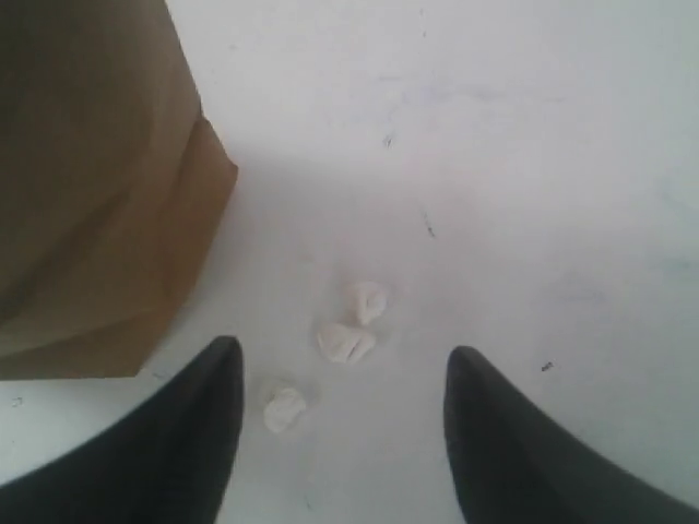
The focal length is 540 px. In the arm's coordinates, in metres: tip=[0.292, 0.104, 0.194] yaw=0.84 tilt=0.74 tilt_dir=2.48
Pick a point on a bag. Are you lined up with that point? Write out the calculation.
Bag: at (87, 195)
Going straight down, the gripper lands at: (359, 428)
Offset right in the image ≈ -0.095 m
Offset up in the image ≈ 0.070 m
Image right, in the arm's axes = (cos(yaw), sin(yaw)) = (cos(0.84), sin(0.84)) = (0.667, 0.745)
Image up, in the arm's axes = (-sin(yaw), cos(yaw)) = (-0.745, 0.667)
Move = offset right × image right + offset up × image up = -0.095 × (0.667, 0.745) + 0.070 × (-0.745, 0.667) = (-0.116, -0.024) m
Goal = tip + move = (0.292, 0.104) + (-0.116, -0.024) = (0.176, 0.080) m
Length of the move = √((-0.116)² + (-0.024)²) = 0.118 m
Lined up (within 0.02 m)? 0.118 ≥ 0.02, so no
